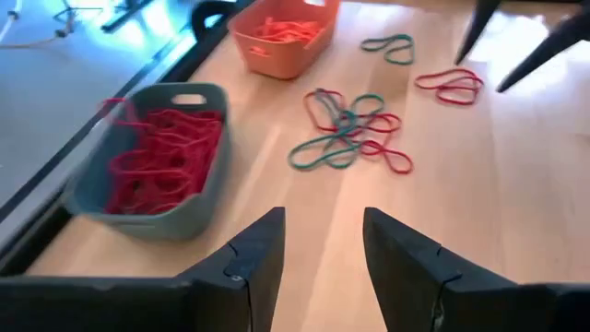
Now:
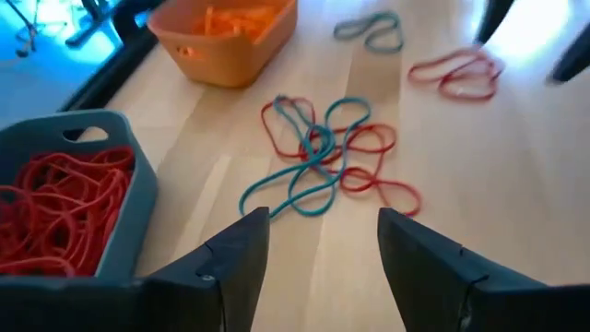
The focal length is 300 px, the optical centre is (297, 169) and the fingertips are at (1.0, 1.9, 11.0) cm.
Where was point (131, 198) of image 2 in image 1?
[224, 141]
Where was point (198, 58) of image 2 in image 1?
[262, 56]
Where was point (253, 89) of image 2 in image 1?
[298, 82]
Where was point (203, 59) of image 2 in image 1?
[266, 57]
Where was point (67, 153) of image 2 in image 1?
[177, 110]
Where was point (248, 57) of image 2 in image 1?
[299, 58]
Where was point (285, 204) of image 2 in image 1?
[320, 159]
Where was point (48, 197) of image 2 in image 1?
[168, 136]
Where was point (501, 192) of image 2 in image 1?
[468, 166]
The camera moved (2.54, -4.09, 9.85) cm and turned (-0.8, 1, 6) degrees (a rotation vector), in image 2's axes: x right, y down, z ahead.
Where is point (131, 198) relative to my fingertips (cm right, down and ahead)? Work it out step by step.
In image 1: (224, 141)
Lens distortion: small
With the camera's turn undone = (224, 141) rotated by (0.8, -1, -6) degrees = (216, 145)
Parallax in x = 216 - 131 = 85 px
Pixels from centre = 216 - 297 = -81 px
Depth = (focal length * move right - pixels from centre * move ahead) / parallax = (300 * 2.54 - (-81) * 9.85) / 85 = (762 - (-797.85)) / 85 = 1559.85 / 85 = 18.4 cm
Right of the camera = (x - centre x) * depth / focal length = (131 - 297) * 18.4 / 300 = -10.2 cm
Down from the camera = (y - centre y) * depth / focal length = (198 - 169) * 18.4 / 300 = 1.8 cm
From the fingertips = (right, down, depth) - fingertips = (-10.2, 1.8, 18.4) - (1.0, 1.9, 11.0) = (-11.2, -0.1, 7.4) cm
Between the fingers? no
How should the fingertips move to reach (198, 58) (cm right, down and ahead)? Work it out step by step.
In image 1: (262, 56)
Lens distortion: small
With the camera's turn undone = (262, 56) rotated by (0.8, -1, -6) degrees = (245, 56)
Parallax in x = 245 - 198 = 47 px
Pixels from centre = 245 - 297 = -52 px
Depth = (focal length * move right - pixels from centre * move ahead) / parallax = (300 * 2.54 - (-52) * 9.85) / 47 = (762 - (-512.2)) / 47 = 1274.2 / 47 = 27.1 cm
Right of the camera = (x - centre x) * depth / focal length = (198 - 297) * 27.1 / 300 = -8.9 cm
Down from the camera = (y - centre y) * depth / focal length = (58 - 169) * 27.1 / 300 = -10.0 cm
From the fingertips = (right, down, depth) - fingertips = (-8.9, -10.0, 27.1) - (1.0, 1.9, 11.0) = (-9.9, -11.9, 16.1) cm
Between the fingers? no
